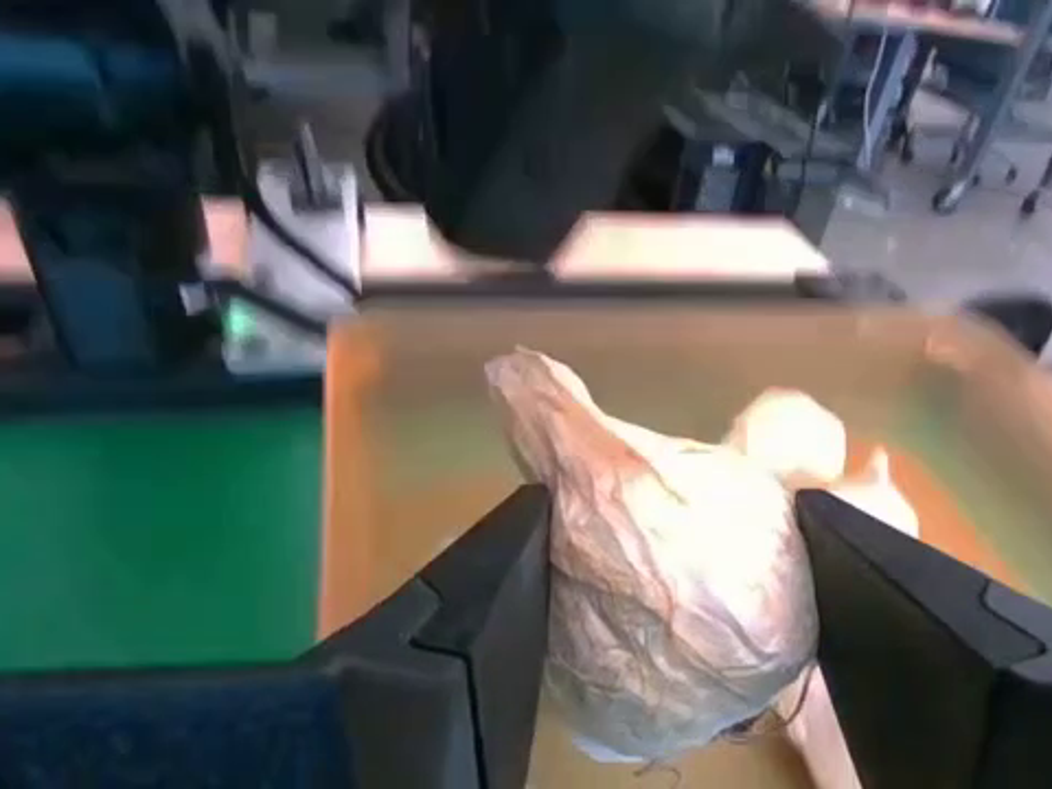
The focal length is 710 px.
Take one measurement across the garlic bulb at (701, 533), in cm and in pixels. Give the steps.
Actual size ≈ 3.3 cm
Opposite edges: (551, 562), (792, 517)
Size in the image = √((792 - 551)² + (562 - 517)²) = 245 px
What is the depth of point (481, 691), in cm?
6.5
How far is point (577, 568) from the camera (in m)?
0.089
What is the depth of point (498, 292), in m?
0.314
